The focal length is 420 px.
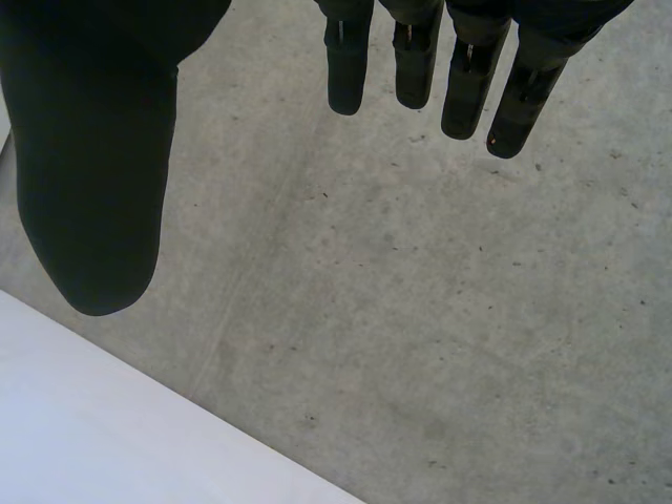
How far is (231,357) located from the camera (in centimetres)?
71.8

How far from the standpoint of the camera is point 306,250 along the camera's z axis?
0.701 m

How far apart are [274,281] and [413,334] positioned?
246 mm

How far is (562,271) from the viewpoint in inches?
24.47

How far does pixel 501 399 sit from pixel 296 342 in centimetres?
33.4

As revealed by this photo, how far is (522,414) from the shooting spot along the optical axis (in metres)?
0.623

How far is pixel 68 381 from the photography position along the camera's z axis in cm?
63.5

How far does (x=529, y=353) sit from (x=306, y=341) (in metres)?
0.350

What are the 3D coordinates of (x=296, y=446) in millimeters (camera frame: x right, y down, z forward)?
(-60, 331, 688)

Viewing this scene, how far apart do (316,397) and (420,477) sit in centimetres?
20.4

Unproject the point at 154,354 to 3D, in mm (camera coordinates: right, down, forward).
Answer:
(-322, 192, 747)

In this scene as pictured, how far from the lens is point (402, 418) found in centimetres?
65.7

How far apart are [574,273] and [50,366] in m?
0.826

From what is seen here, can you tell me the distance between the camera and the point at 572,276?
61.9 cm

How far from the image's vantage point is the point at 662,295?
59.5 cm

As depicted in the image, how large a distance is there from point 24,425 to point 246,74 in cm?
62.4

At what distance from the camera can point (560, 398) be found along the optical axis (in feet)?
2.014

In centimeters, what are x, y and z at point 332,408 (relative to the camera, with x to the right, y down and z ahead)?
(0.0, 26.4, 67.9)
